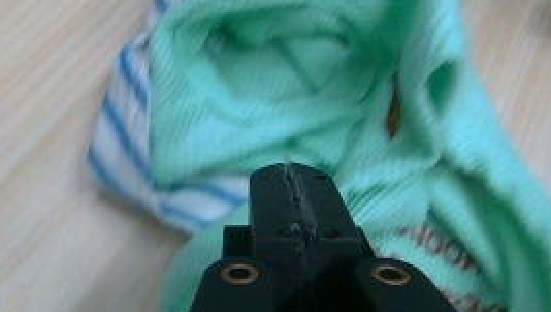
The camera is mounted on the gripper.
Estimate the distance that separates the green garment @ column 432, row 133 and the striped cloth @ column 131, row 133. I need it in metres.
I'd say 0.104 metres.
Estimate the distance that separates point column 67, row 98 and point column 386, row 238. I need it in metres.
I'd say 0.134 metres.
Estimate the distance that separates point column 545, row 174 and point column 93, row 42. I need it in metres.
I'd say 0.198 metres.
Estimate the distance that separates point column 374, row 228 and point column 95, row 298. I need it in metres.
I'd say 0.100 metres.
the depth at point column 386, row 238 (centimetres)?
About 17.0 centimetres from the camera.
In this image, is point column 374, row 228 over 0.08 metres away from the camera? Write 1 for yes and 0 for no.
1
